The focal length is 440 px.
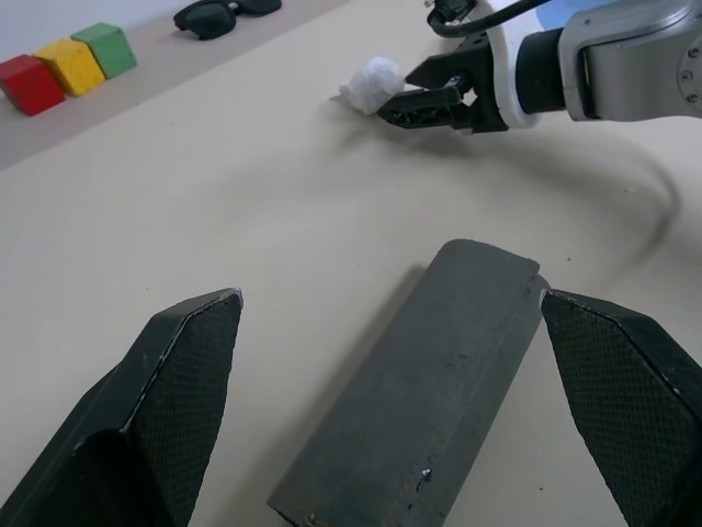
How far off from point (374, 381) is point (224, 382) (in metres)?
0.098

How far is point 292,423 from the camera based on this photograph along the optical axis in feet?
0.648

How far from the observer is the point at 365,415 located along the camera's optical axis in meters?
0.168

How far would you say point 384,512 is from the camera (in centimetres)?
14.3

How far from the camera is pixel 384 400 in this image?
171 mm

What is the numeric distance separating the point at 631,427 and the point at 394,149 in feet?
0.917

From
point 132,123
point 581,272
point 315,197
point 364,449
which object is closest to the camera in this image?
point 364,449

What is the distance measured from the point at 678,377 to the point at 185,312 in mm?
80

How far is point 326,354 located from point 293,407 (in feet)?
0.102

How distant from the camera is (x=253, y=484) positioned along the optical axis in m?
0.181

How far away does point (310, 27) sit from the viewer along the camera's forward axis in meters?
0.496

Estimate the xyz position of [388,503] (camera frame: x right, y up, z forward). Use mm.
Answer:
(13, -81, 145)

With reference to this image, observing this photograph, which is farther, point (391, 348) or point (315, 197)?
point (315, 197)

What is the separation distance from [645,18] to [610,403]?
0.766 feet

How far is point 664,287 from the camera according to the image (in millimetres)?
230

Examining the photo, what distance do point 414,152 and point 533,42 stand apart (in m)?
0.103

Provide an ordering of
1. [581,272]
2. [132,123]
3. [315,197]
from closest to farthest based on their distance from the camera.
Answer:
[581,272]
[315,197]
[132,123]

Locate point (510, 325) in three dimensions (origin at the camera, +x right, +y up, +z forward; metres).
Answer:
(0.071, -0.027, 0.192)

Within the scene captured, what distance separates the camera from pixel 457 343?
18.4cm

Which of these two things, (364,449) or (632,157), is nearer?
(364,449)

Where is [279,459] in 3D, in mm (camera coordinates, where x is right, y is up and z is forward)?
(-32, -85, 188)

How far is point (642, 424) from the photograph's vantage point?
2.66 inches

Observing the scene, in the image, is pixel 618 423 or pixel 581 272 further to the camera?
pixel 581 272
